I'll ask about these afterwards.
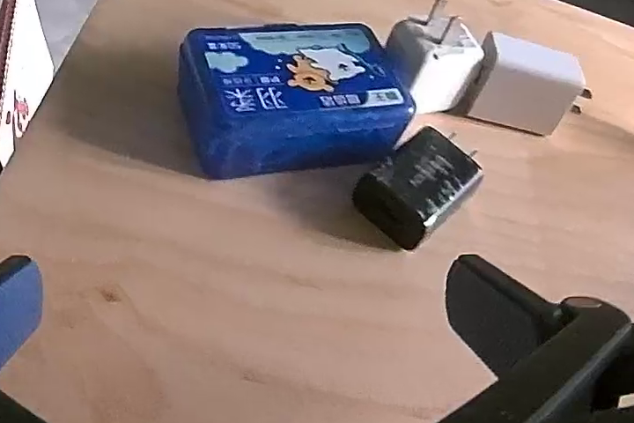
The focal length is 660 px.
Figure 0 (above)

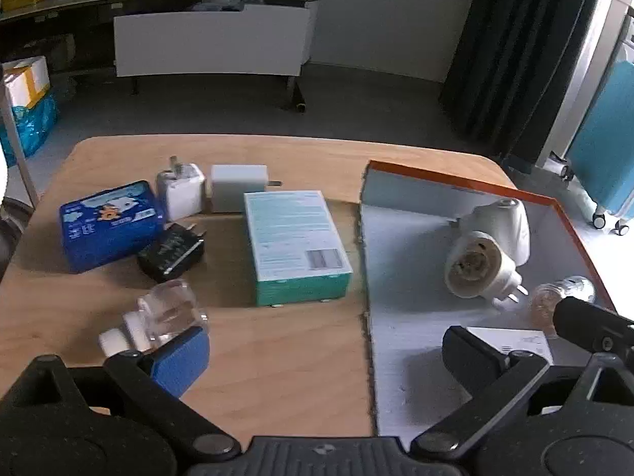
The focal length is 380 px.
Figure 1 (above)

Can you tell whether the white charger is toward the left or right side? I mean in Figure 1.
Left
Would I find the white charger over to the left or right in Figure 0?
Right
